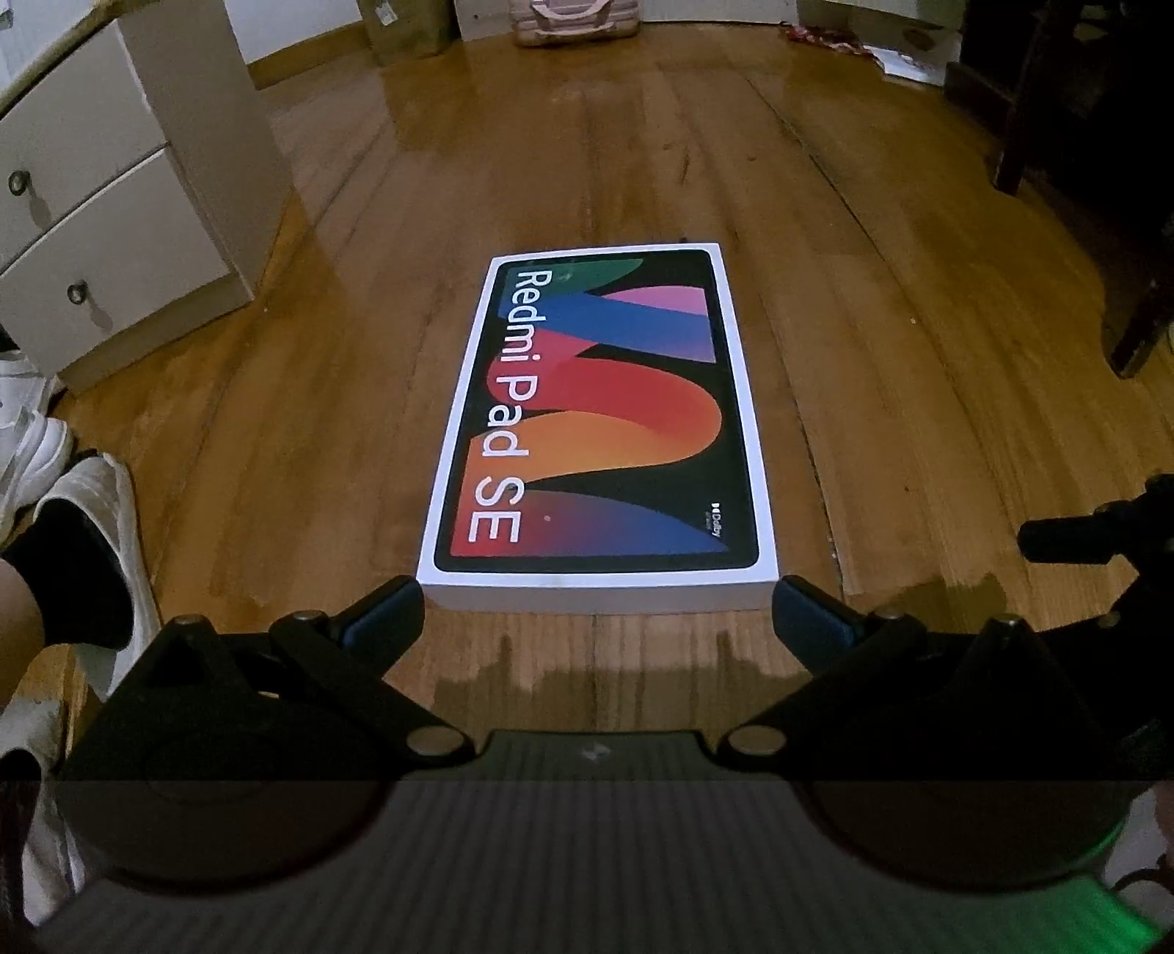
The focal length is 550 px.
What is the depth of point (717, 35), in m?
0.906
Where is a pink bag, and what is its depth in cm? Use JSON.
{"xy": [540, 21], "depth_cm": 84.6}
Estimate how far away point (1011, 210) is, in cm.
47.3
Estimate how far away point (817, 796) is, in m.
0.048
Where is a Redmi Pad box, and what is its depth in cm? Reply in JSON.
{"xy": [601, 478], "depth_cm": 27.1}
